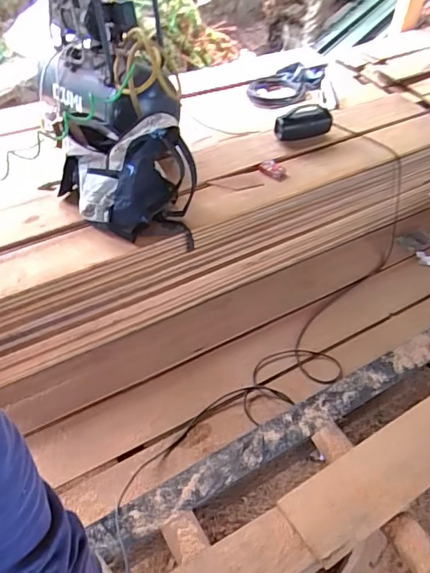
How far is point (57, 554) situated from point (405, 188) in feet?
6.70

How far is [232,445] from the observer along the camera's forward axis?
1373 mm

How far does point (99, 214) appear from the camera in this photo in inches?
61.76

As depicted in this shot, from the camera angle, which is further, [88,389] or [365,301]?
[365,301]

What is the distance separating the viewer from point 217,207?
5.602ft

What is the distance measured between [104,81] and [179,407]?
3.718ft

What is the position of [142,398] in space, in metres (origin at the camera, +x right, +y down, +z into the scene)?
(-0.242, 0.373, 1.601)

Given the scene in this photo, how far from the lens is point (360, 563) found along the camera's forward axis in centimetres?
193.2

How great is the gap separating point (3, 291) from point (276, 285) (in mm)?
988

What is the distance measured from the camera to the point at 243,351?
1.71 metres

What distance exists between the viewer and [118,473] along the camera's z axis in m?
1.40

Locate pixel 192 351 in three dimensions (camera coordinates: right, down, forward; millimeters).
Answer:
(-80, 232, 1702)

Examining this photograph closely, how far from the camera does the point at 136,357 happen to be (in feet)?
5.53

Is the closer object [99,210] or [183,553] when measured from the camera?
[183,553]

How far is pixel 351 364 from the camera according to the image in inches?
66.49

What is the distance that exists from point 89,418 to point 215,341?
19.77 inches

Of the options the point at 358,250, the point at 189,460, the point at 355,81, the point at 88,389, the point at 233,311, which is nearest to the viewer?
the point at 189,460

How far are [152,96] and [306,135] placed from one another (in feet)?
2.19

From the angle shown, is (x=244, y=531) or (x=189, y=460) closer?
(x=244, y=531)

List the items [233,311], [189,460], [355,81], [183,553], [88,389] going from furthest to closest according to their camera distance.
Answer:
[355,81] > [233,311] > [88,389] > [189,460] > [183,553]

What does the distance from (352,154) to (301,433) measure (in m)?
1.15

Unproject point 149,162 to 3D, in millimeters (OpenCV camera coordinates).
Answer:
(-208, -396, 1552)

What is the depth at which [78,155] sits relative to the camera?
1.61 metres
